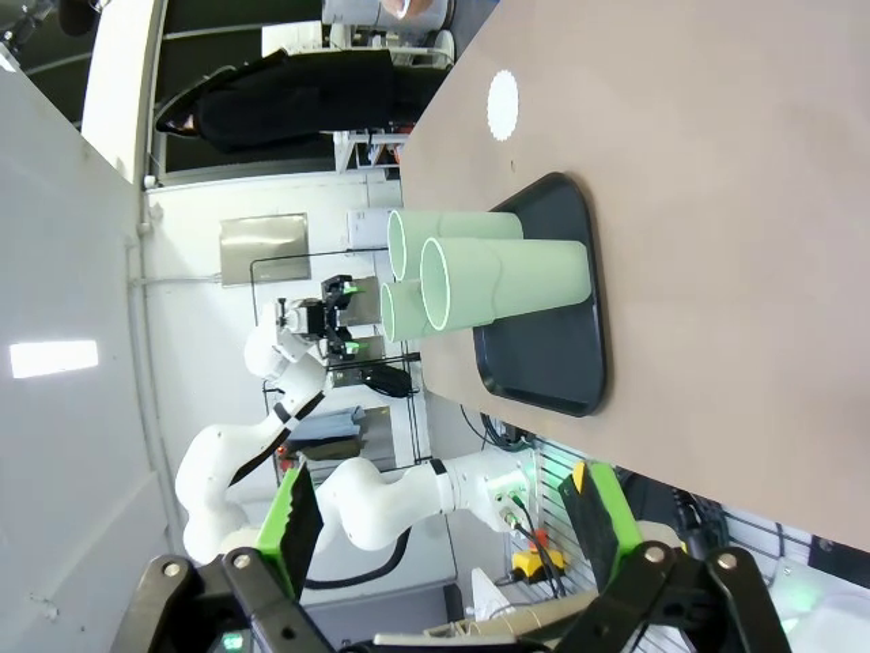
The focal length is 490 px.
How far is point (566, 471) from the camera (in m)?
0.852
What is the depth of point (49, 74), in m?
2.984
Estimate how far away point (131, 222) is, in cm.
361.7
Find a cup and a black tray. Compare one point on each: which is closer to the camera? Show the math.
Cup: at (479, 282), depth ≈ 42.8 cm
Black tray: at (538, 359), depth ≈ 61.1 cm
Compare the depths: 42.8 < 61.1
Closer to the camera: cup
